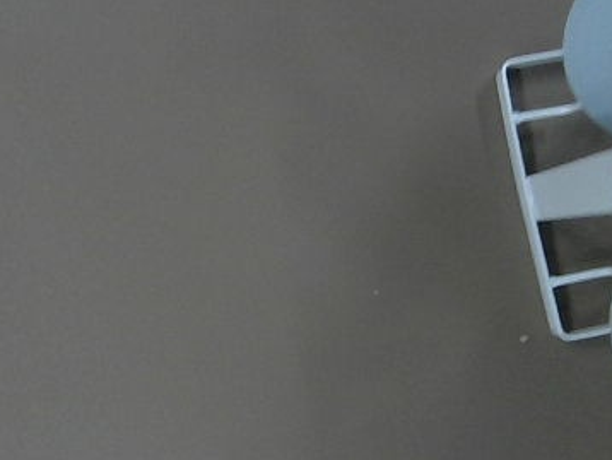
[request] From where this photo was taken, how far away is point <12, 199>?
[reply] approx. 38.4 centimetres
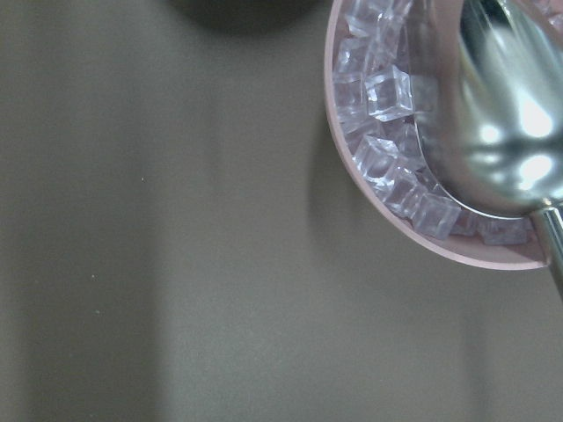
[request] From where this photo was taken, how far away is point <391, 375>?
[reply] approx. 30.7 centimetres
